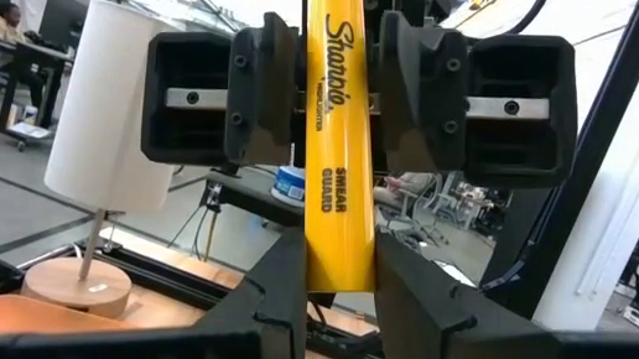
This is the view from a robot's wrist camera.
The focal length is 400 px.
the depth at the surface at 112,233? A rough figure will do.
It's roughly 78 centimeters from the lens.
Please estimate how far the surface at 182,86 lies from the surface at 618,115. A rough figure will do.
65 centimeters
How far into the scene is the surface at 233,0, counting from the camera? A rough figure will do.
The surface at 233,0 sits about 469 centimeters away.
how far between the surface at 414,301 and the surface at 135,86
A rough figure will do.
It's about 47 centimeters.
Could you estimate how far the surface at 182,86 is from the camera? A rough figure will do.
It's about 19 centimeters away.
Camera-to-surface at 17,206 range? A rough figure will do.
The depth is 260 centimeters.
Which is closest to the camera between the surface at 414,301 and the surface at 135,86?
Pretty sure it's the surface at 414,301.
